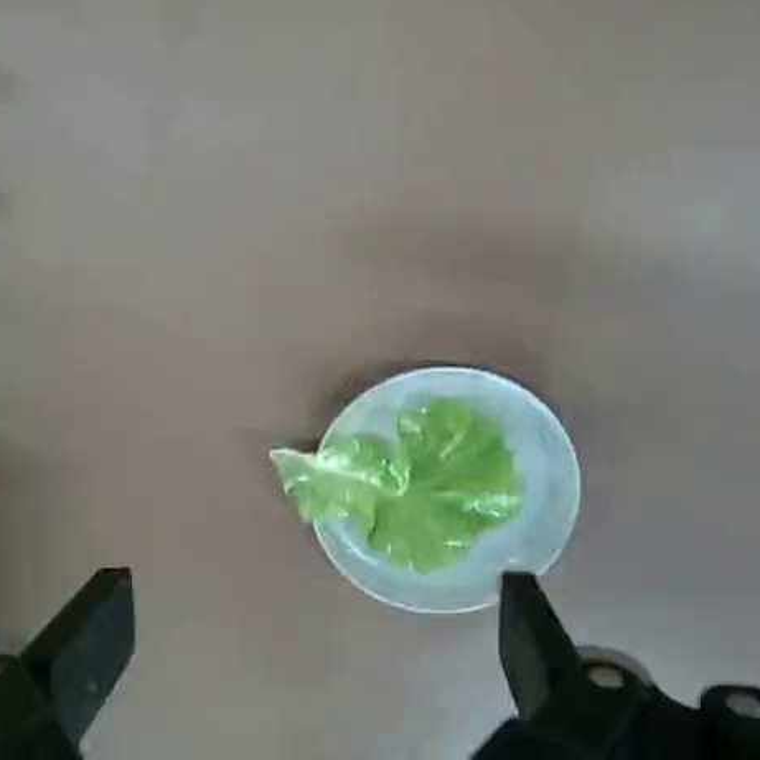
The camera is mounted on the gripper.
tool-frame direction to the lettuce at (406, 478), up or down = down
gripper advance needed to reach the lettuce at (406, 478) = 0.284m
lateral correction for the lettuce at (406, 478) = right
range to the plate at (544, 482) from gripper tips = 0.319m
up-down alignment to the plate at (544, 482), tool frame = 0.060m down
